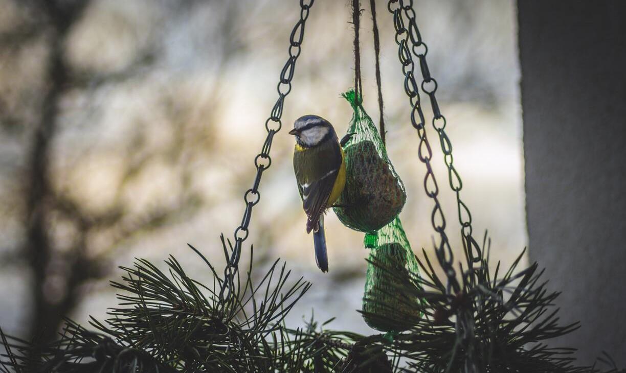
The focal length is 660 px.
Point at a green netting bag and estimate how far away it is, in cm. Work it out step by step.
Pixel: (368, 177)
Opposite edges: (352, 89), (374, 231)
Apparent span = √((374 - 352)² + (231 - 89)²) = 144 px
Physical span ≈ 10.8 cm
Depth = focal length · physical span / apparent span = 660 · 10.8 / 144 = 49.5 cm
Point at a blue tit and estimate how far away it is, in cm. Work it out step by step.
Pixel: (318, 175)
Opposite edges: (315, 115), (323, 272)
Apparent span = √((323 - 315)² + (272 - 115)²) = 157 px
Physical span ≈ 11.7 cm
Depth = focal length · physical span / apparent span = 660 · 11.7 / 157 = 49.2 cm
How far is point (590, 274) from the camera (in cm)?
51.5
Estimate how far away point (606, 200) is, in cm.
50.7
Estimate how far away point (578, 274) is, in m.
0.53
